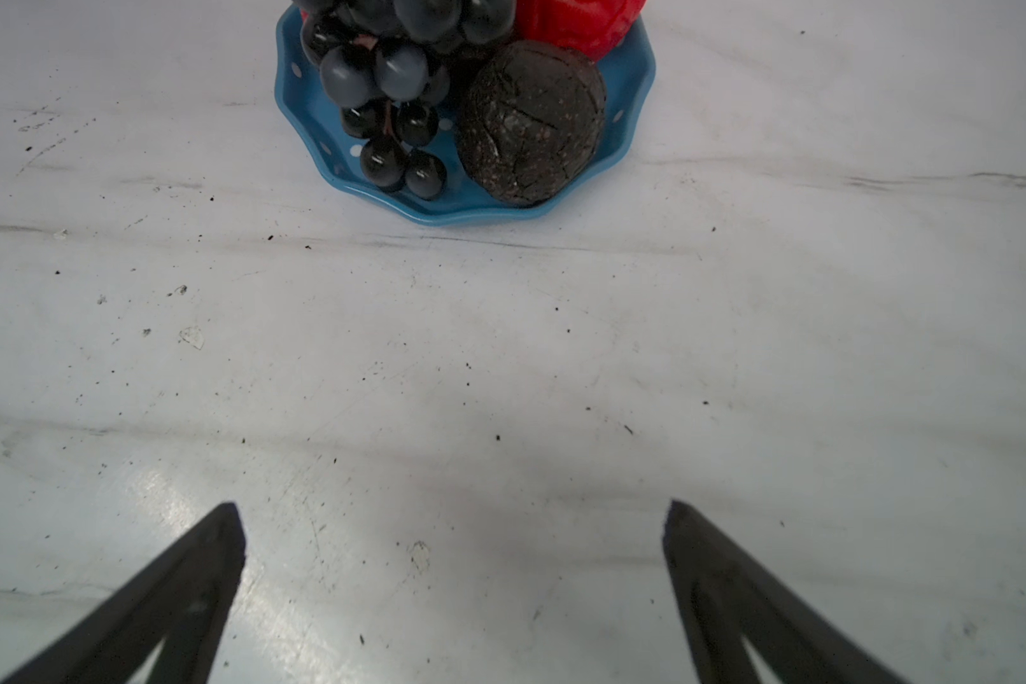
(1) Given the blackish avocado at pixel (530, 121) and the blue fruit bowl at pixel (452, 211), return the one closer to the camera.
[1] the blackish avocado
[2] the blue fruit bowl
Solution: [1] the blackish avocado
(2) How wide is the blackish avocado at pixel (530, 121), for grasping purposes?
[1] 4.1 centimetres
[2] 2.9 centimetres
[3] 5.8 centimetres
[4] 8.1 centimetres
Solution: [3] 5.8 centimetres
